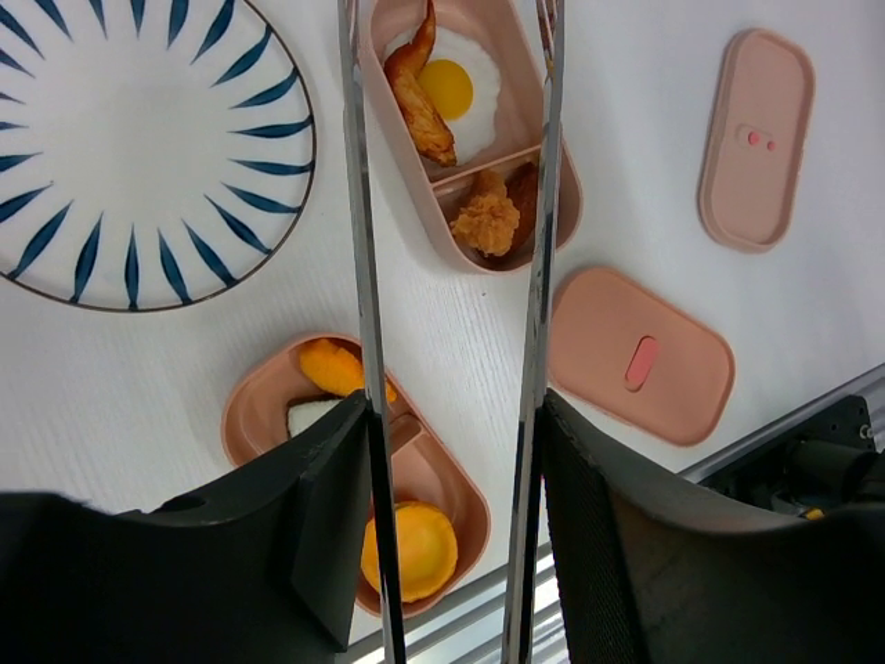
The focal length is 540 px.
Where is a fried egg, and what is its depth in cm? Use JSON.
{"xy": [459, 79], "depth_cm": 36.1}
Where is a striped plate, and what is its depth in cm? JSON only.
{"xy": [158, 139], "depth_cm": 30.8}
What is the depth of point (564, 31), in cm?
39.7
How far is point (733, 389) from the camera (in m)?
0.479
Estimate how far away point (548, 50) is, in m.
0.391
